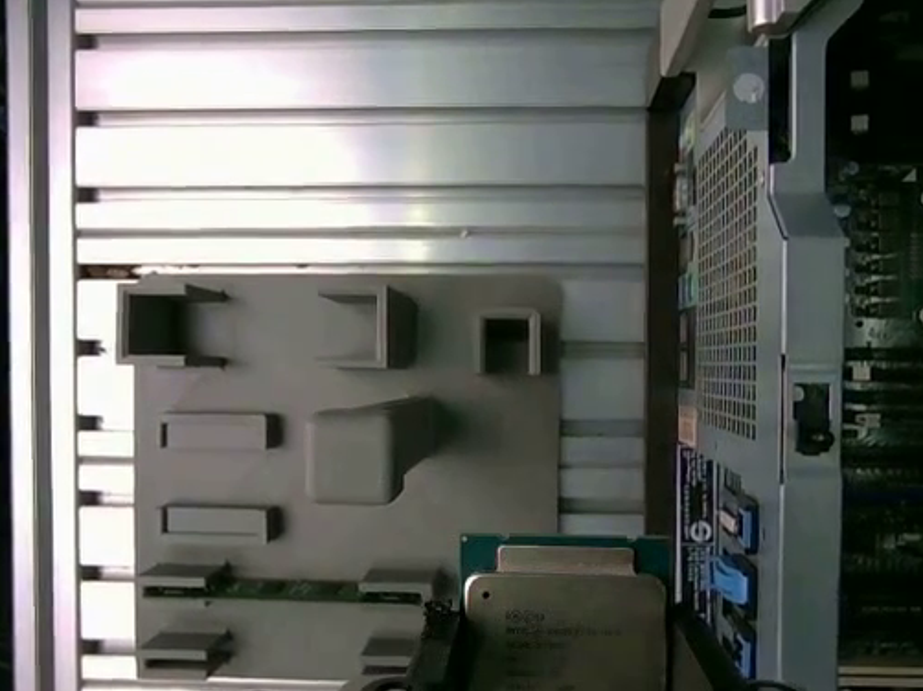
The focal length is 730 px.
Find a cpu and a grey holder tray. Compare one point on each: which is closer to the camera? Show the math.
Cpu: at (561, 666), depth: about 15.1 cm
Grey holder tray: at (267, 537), depth: about 36.2 cm
Comparison: 15.1 < 36.2
Closer to the camera: cpu
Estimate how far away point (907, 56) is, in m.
0.338
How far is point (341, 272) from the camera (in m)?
0.372
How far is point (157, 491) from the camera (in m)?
0.373
